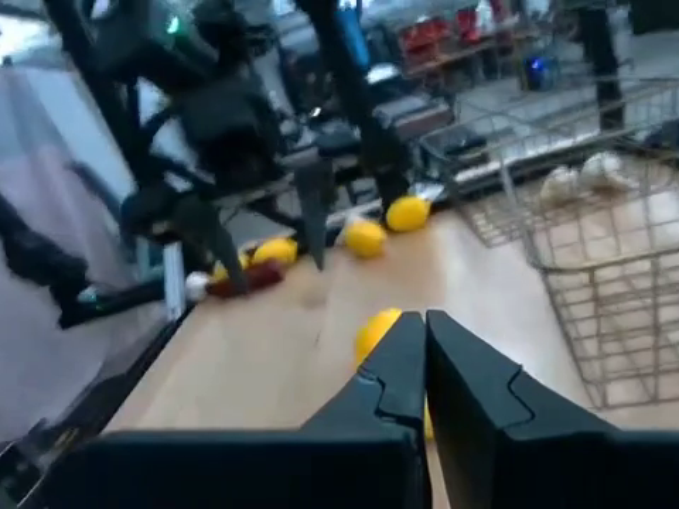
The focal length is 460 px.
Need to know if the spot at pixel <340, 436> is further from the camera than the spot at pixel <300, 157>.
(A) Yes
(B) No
(B)
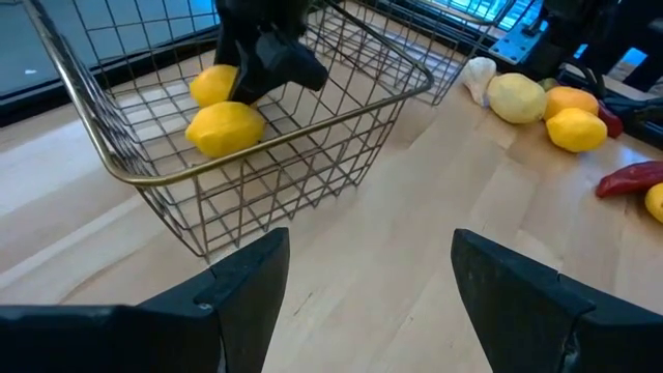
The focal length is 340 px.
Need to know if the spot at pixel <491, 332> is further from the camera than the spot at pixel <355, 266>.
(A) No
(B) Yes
(A)
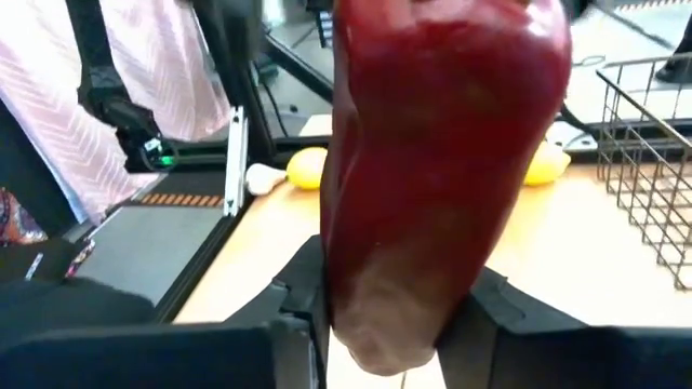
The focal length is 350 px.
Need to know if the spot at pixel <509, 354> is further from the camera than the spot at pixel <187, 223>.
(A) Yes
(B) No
(B)
